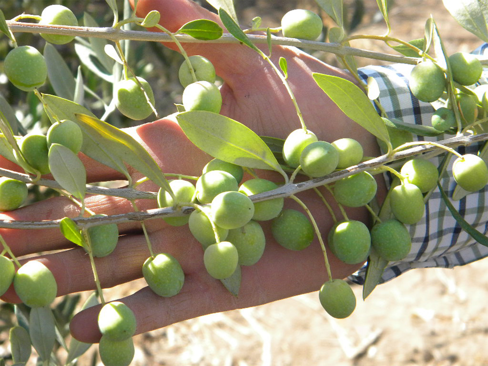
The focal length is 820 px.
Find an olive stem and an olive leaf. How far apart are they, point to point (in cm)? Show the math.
Olive stem: pixel (316, 232), depth ≈ 42.9 cm
Olive leaf: pixel (227, 140), depth ≈ 39.6 cm
Offset across the image ≈ 6.5 cm
Depth offset = 42.9 - 39.6 = 3.3 cm
Distance = √(offset across the image² + depth offset²) = √(6.5² + 3.3²) = 7.3 cm
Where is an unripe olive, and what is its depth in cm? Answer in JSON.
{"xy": [35, 284], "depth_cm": 38.4}
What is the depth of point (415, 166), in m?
0.428
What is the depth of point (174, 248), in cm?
48.5
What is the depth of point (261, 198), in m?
0.394
